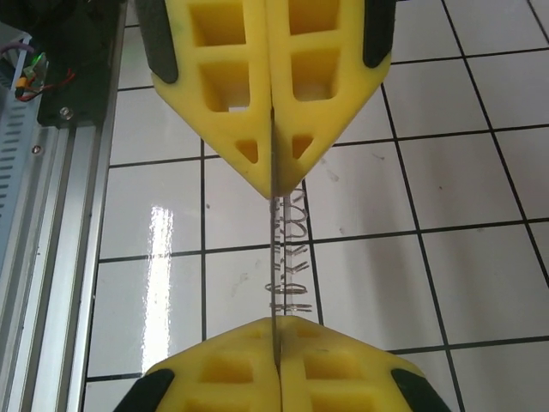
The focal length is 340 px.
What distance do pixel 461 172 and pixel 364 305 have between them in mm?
165

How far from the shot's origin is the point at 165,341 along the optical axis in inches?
11.25

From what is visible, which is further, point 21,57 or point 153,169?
point 21,57

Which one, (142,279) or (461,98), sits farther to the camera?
(461,98)

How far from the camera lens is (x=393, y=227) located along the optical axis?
31.4cm

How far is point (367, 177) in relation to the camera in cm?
33.3

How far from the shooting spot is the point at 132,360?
281 millimetres

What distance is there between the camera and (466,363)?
10.65 inches

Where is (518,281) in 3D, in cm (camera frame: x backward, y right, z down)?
(-29.2, 21.2, 6.3)

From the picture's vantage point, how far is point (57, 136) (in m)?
0.366

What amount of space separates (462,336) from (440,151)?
0.575 ft

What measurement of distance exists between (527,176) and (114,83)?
1.479 ft

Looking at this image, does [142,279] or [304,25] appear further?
[142,279]

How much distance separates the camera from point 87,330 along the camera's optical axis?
0.291 m

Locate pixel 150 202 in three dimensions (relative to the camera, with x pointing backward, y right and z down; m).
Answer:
(-0.333, -0.122, -0.007)

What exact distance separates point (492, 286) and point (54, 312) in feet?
1.267

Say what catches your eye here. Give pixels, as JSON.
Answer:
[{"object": "keyring", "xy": [287, 257]}]

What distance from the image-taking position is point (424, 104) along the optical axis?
36.2 centimetres
